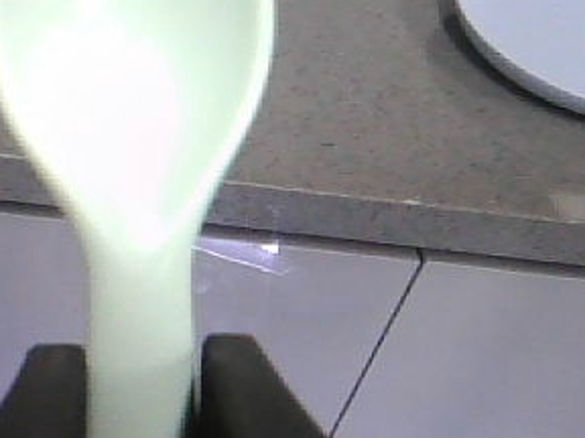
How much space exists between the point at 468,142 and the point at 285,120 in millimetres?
133

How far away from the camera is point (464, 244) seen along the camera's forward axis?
71.1 centimetres

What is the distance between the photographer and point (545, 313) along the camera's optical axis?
77.9 centimetres

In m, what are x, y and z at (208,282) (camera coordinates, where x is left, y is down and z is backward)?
(0.060, 0.046, -0.718)

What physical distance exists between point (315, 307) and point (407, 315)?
0.070m

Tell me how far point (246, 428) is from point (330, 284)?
2.109ft

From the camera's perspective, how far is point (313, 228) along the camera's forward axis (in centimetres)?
68.4

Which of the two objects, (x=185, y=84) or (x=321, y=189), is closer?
(x=185, y=84)

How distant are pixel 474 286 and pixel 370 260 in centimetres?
8.2

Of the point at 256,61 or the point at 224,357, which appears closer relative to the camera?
the point at 224,357

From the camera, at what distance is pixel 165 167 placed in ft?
0.422

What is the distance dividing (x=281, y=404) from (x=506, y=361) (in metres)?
0.744

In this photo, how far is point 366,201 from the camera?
0.672m

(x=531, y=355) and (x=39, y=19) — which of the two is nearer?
(x=39, y=19)

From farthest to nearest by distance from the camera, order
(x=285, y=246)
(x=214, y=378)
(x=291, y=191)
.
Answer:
(x=285, y=246)
(x=291, y=191)
(x=214, y=378)

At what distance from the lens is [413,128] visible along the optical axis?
733 mm

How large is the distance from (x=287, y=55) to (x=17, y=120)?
2.101 ft

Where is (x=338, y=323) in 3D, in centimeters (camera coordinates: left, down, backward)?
(-3.3, 7.8, -77.1)

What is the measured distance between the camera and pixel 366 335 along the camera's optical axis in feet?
2.575

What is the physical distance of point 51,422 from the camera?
93 mm

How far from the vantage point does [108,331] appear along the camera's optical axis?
0.373 feet

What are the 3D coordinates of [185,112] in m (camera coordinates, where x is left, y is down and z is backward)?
(0.014, -0.014, -0.135)

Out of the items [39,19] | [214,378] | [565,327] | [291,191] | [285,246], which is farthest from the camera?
[565,327]
